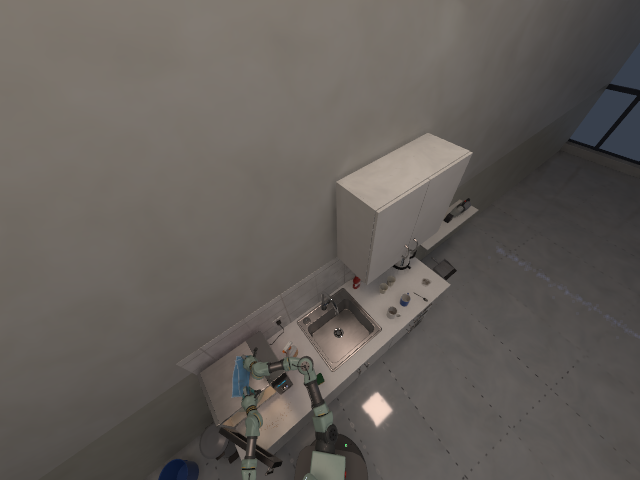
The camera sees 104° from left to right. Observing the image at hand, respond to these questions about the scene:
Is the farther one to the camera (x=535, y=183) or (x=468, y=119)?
(x=535, y=183)

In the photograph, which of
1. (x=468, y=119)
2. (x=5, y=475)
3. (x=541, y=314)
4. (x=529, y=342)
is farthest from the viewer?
(x=541, y=314)

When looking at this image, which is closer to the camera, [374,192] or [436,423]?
[374,192]

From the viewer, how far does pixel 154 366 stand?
56.31 inches

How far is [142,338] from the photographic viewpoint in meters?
1.247

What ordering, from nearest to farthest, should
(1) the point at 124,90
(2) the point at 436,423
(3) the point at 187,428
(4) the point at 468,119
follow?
(1) the point at 124,90 < (4) the point at 468,119 < (3) the point at 187,428 < (2) the point at 436,423

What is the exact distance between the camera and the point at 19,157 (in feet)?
2.070

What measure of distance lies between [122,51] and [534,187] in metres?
5.693

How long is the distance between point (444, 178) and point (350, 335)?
150.7 cm

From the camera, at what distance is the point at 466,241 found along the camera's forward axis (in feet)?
12.315

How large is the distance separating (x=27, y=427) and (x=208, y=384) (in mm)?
791

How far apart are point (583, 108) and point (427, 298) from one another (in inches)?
184.12

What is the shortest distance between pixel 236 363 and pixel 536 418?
2.821 m

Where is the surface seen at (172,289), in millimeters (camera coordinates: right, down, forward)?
(-688, 231, 1178)

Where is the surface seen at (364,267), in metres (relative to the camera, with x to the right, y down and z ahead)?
(0.297, 0.183, 1.683)

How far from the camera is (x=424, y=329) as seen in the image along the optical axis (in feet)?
9.752

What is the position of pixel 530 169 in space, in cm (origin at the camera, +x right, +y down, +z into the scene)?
(371.8, -124.5, 446.0)

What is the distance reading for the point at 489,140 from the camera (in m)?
2.468

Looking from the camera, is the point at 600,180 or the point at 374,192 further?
the point at 600,180

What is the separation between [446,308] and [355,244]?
2.165 meters

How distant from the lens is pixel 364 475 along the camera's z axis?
1373 millimetres

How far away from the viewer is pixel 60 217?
75.5 cm

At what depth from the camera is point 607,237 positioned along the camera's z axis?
3641 millimetres
